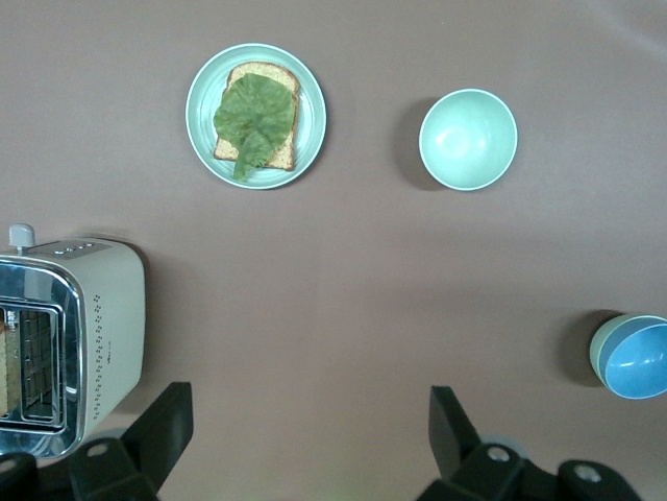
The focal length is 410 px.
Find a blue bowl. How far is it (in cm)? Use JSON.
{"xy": [621, 343], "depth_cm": 57.6}
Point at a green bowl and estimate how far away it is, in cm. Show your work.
Pixel: (469, 136)
Edges: (432, 175), (504, 104)
Apparent span = √((504 − 432)² + (175 − 104)²) = 101 px
Real span ≈ 13.4 cm
Depth = focal length × real span ÷ apparent span = 410 × 13.4 ÷ 101 = 54.4 cm
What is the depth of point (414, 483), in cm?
69.8
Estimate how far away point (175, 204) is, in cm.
61.6
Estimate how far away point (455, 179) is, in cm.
58.5
